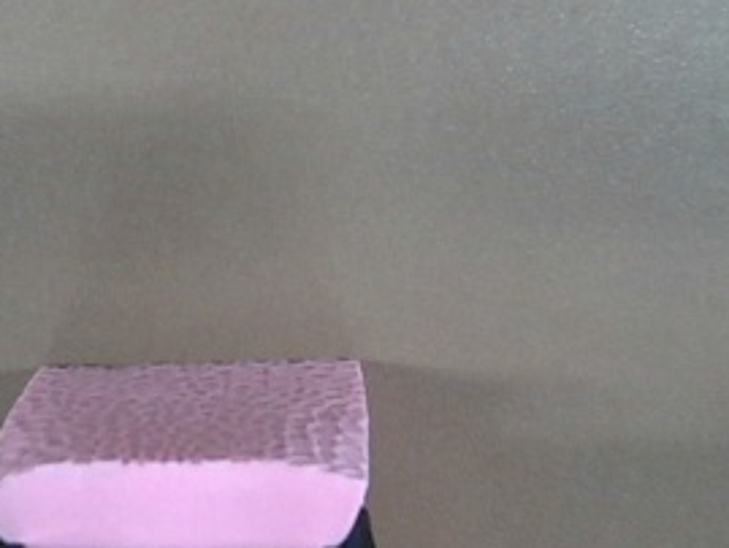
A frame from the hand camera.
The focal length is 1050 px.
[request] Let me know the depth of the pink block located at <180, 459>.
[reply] about 13.8 centimeters
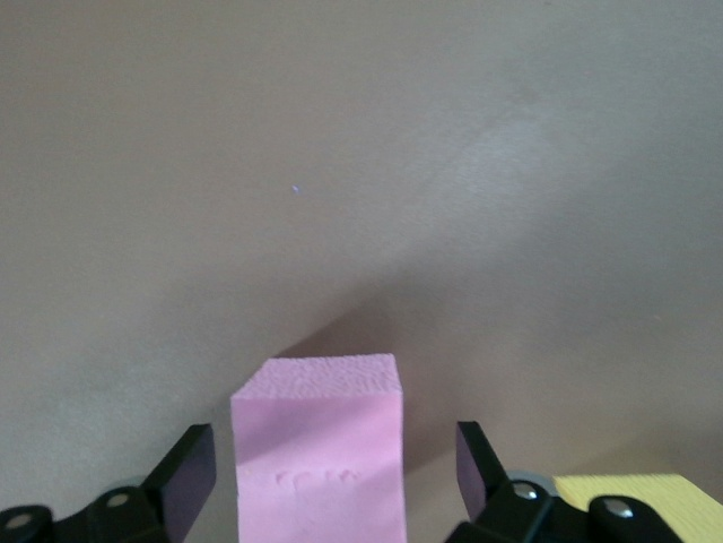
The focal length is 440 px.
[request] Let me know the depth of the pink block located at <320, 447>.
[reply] about 15.0 centimeters
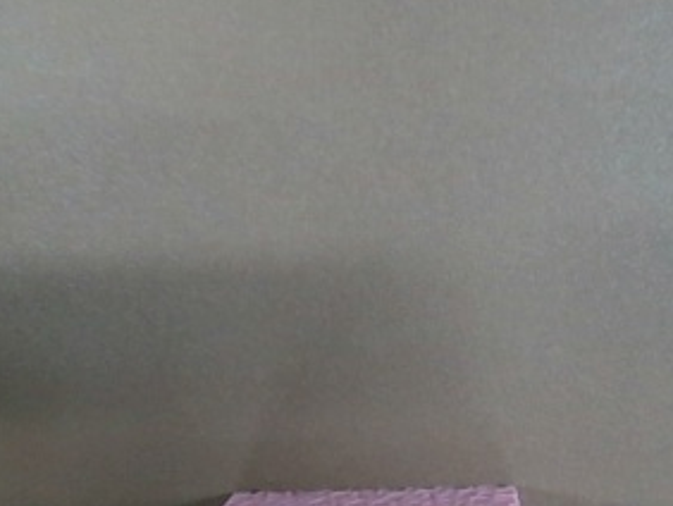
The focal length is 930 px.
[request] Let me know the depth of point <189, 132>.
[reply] about 19.7 centimeters
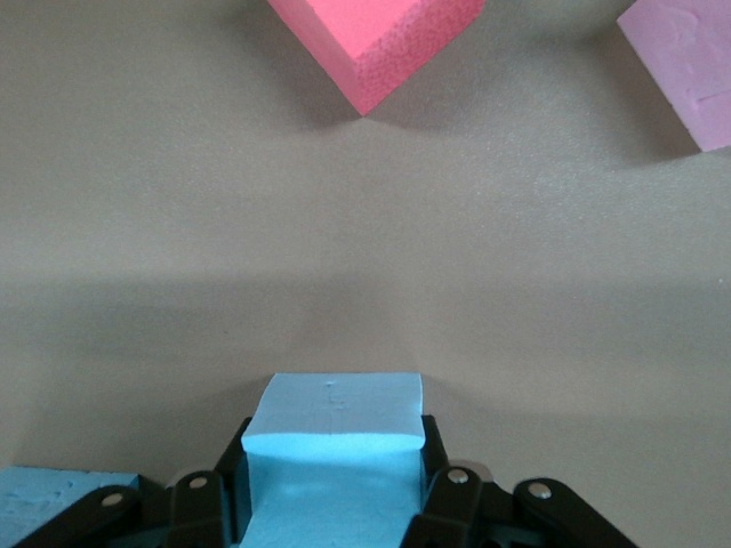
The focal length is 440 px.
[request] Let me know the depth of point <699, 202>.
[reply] about 17.3 centimeters
